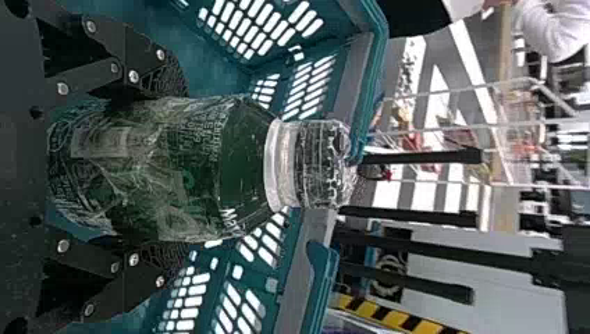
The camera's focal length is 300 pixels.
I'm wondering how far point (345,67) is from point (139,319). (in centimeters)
39.3 centimeters

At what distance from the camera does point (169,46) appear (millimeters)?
398 millimeters

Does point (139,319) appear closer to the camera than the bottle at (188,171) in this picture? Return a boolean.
False

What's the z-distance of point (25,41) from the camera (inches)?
3.3 inches

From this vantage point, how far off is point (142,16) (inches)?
14.7 inches

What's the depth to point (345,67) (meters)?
0.341 meters

